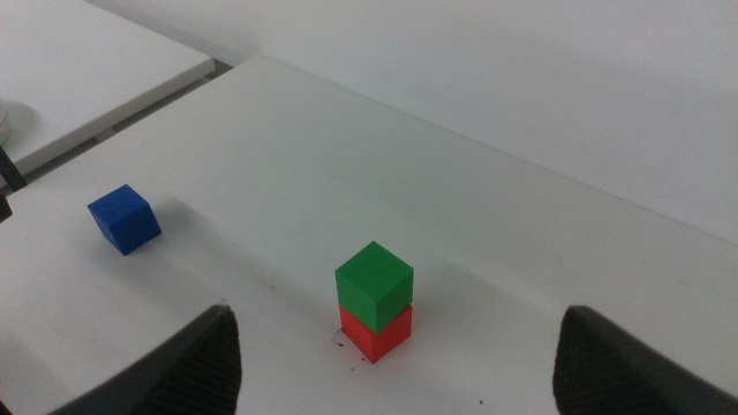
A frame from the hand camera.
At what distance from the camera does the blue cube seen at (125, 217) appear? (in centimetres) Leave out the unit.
57.2
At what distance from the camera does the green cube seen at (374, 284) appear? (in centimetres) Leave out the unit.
44.0
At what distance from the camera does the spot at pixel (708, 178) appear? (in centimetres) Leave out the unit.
58.8
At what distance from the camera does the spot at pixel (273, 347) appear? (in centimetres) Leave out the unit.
51.8
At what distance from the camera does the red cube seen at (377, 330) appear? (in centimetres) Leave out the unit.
46.4
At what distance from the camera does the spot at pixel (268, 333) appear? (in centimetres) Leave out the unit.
53.0
